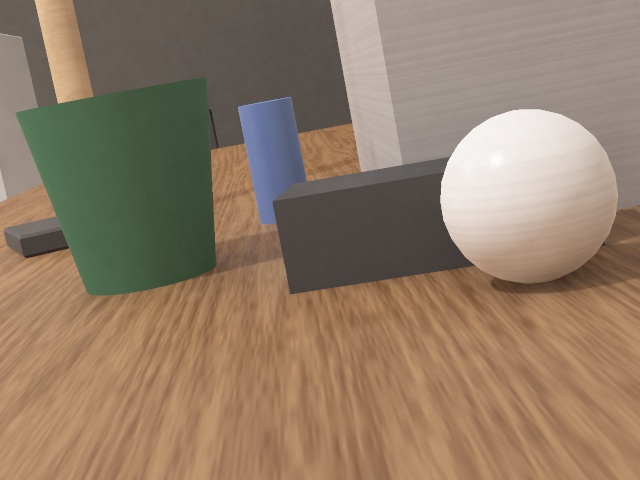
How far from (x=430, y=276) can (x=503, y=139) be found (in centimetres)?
7.8

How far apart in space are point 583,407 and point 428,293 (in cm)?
13.4

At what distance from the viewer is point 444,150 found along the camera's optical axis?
43.3 cm

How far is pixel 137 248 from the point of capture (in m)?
0.453

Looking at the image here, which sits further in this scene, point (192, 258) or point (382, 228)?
point (192, 258)

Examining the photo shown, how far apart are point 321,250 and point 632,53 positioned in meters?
0.160

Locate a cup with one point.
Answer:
[130, 183]

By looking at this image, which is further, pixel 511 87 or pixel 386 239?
pixel 511 87

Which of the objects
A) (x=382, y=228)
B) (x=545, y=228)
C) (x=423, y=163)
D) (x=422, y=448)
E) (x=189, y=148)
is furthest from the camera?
(x=189, y=148)

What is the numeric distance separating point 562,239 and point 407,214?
0.081 m

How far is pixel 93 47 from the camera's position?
4.360 metres

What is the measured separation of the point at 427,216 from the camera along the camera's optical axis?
0.380m

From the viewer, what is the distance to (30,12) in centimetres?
452.7

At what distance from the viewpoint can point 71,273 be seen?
551mm

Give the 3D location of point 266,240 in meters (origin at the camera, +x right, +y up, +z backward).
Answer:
(-0.028, 0.000, -0.538)

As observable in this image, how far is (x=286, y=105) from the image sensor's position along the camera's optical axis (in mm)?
592

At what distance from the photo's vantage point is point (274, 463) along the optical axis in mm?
221

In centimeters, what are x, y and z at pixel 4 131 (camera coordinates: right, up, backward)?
(-97.6, 33.6, -316.1)
